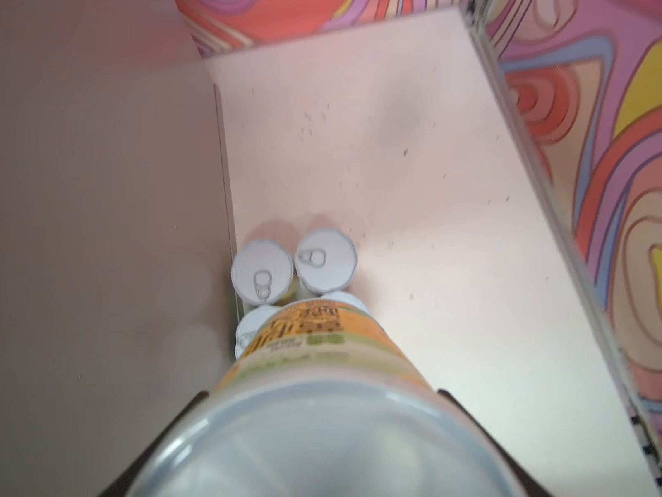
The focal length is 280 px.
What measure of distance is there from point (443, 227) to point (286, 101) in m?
0.318

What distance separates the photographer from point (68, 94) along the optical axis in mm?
153

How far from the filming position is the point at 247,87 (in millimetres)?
475

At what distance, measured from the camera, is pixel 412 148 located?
439 mm

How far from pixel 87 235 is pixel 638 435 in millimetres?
571

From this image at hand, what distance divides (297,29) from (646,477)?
0.767 m

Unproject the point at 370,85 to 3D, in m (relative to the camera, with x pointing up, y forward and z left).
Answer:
(0.256, 0.471, -0.065)

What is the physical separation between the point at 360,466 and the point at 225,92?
1.779 feet

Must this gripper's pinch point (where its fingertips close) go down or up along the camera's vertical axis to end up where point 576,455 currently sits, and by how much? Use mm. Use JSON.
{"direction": "down", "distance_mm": 171}

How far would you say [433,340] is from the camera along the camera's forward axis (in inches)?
14.41

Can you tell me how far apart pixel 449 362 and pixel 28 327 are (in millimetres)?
386

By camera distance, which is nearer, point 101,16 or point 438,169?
point 101,16

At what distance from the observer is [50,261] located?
0.127m

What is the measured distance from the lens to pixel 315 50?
49.4 centimetres

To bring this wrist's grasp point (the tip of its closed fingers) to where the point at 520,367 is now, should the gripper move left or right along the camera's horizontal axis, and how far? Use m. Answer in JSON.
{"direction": "right", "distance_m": 0.239}

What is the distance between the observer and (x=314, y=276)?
0.328 m

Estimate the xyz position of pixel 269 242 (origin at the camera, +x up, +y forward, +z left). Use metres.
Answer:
(0.007, 0.338, 0.076)

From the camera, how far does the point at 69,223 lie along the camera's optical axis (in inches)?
5.57

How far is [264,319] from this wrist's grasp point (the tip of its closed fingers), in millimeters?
232

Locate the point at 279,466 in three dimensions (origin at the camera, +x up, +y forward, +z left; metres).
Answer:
(-0.045, 0.060, 0.011)

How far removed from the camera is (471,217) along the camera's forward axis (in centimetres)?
40.8

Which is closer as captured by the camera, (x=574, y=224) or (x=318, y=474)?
(x=318, y=474)

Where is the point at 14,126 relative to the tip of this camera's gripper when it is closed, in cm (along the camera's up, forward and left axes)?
(10.3, 2.5, 13.9)

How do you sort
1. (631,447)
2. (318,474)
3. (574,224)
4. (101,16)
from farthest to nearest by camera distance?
(574,224)
(631,447)
(101,16)
(318,474)

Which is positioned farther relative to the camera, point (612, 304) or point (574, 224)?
point (574, 224)

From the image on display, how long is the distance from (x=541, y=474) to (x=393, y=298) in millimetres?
241

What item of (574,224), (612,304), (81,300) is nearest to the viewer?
(81,300)
